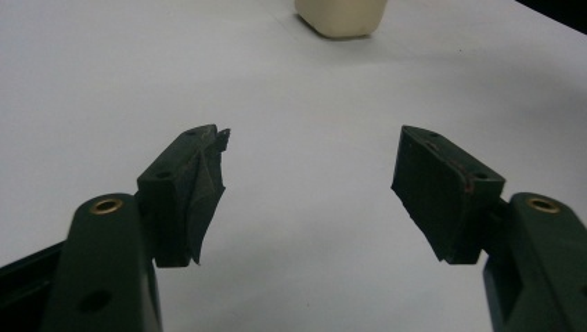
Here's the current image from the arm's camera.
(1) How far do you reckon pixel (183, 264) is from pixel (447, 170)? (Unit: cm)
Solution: It comes to 7.8 centimetres.
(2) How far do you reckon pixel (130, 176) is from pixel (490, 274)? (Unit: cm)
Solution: It comes to 16.6 centimetres.
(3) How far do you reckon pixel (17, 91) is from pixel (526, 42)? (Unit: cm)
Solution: It comes to 58.0 centimetres.
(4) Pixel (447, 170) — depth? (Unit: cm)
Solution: Roughly 8.2 centimetres.
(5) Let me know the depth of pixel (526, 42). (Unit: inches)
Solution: About 16.9 inches.
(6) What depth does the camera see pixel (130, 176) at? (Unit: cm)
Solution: That's 16.4 centimetres.
